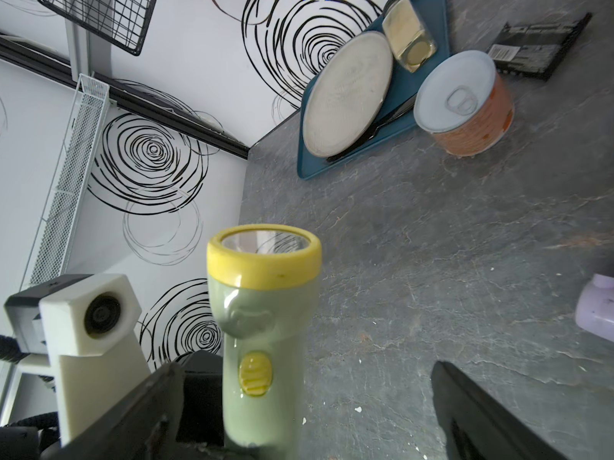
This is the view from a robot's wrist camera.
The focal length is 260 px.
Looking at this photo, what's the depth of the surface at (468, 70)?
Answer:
242 mm
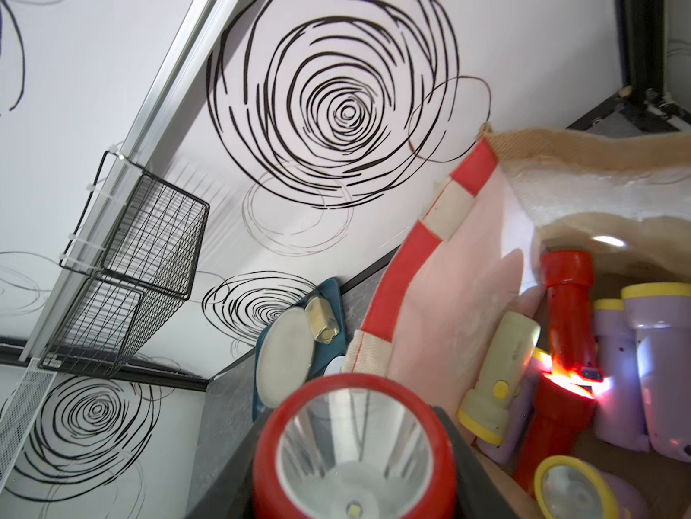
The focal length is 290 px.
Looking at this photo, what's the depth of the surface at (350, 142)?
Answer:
425 mm
